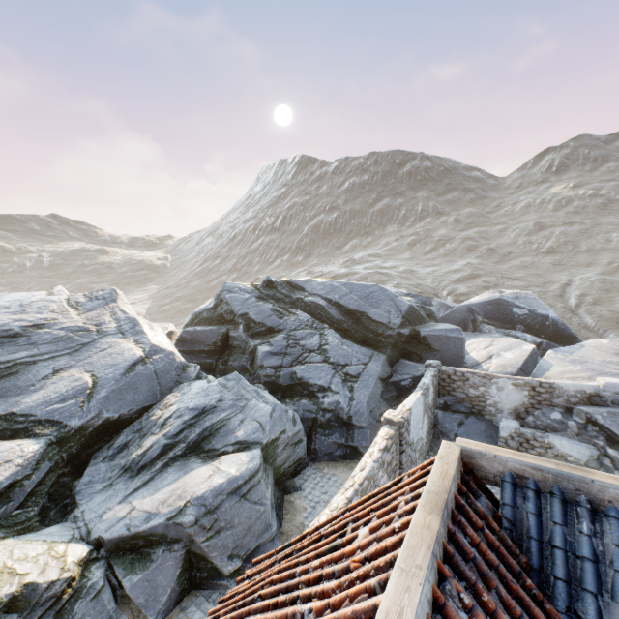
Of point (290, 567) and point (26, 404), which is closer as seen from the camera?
point (290, 567)

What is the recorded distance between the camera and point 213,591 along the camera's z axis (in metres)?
7.81

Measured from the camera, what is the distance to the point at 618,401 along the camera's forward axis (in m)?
11.6

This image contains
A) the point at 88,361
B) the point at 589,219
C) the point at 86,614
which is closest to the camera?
the point at 86,614

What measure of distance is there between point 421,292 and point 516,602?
38230 mm

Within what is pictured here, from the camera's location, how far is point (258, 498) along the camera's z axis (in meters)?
8.85

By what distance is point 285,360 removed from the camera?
15.0 meters

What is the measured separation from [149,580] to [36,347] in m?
10.3

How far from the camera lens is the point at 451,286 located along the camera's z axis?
41.7 meters

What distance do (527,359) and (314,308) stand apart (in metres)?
11.5

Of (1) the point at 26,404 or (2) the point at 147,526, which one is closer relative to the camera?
(2) the point at 147,526

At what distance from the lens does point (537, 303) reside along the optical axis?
21.2 meters

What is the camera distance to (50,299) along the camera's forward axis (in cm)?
1547

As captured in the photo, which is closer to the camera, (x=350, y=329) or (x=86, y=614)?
(x=86, y=614)

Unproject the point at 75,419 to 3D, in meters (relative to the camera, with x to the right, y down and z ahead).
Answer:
(-7.40, 3.48, 9.80)

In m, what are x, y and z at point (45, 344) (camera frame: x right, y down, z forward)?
(-10.89, 1.46, 12.79)

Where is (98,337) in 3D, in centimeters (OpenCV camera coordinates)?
(-938, 122, 1373)

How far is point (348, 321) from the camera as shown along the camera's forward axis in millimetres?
17859

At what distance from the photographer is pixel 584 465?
11695 millimetres

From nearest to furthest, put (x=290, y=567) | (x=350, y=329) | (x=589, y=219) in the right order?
(x=290, y=567), (x=350, y=329), (x=589, y=219)

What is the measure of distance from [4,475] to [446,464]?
34.7ft

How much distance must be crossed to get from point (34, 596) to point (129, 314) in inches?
446

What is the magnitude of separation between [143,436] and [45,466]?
2.59m
